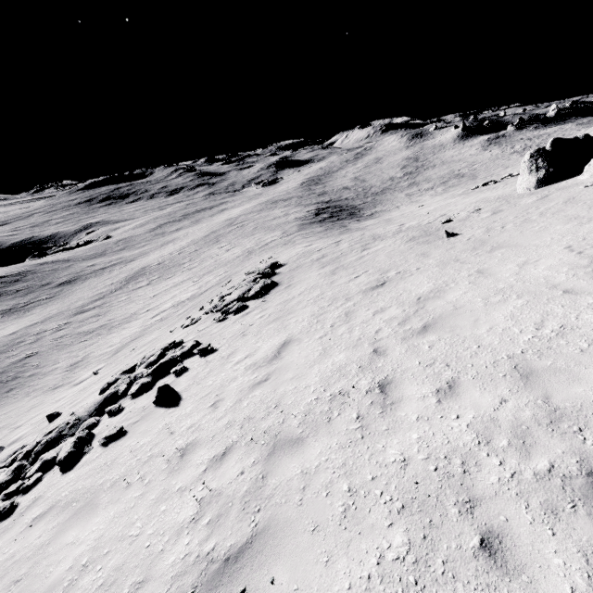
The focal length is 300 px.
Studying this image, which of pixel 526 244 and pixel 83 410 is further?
pixel 83 410

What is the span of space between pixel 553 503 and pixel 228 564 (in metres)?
3.66

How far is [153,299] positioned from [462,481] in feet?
103

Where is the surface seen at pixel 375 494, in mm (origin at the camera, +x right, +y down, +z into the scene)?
(990, 2473, 3707)

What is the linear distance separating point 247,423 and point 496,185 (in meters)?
35.2

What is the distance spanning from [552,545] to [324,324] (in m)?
6.98

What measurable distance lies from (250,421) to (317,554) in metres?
3.10

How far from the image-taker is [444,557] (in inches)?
114

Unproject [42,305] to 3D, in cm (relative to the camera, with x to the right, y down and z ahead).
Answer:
(-3528, 122, 4112)

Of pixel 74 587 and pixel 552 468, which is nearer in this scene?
pixel 552 468

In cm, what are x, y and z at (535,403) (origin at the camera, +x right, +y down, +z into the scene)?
(331, 149, 412)

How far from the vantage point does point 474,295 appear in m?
7.76

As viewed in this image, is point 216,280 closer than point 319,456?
No

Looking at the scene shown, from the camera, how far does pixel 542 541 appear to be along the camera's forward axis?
2748 millimetres

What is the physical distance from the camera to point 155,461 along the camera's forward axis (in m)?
6.23

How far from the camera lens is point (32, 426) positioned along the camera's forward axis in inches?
578

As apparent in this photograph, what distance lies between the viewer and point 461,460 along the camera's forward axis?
373 centimetres

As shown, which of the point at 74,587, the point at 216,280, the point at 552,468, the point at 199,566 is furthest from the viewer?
the point at 216,280

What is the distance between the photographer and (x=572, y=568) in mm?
2521

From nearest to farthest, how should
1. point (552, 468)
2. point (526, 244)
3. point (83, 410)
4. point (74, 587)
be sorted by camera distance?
point (552, 468) → point (74, 587) → point (526, 244) → point (83, 410)

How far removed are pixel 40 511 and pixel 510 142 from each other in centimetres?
9784

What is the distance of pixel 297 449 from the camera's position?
4855 mm

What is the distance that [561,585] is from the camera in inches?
96.7
